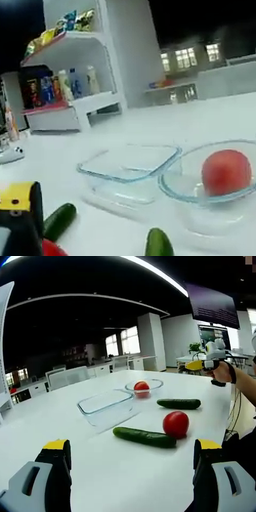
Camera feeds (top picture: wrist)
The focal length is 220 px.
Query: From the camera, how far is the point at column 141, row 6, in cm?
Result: Somewhere near 350.1 cm.
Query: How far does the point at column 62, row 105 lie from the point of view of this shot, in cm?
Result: Roughly 112.9 cm.
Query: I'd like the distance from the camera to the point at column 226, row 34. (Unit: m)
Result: Approximately 3.252 m.
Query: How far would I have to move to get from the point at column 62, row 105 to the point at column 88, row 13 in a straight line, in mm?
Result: About 621 mm.
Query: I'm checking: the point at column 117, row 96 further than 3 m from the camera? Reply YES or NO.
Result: NO
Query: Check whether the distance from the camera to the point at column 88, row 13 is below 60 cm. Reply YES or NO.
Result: NO
